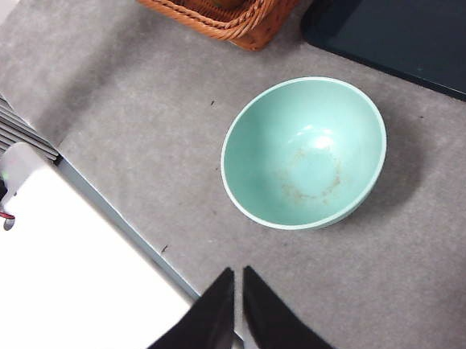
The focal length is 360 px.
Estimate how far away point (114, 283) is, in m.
0.353
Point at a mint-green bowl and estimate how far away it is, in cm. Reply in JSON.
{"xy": [304, 152], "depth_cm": 31.4}
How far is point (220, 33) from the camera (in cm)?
32.2
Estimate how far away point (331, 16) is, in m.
0.351
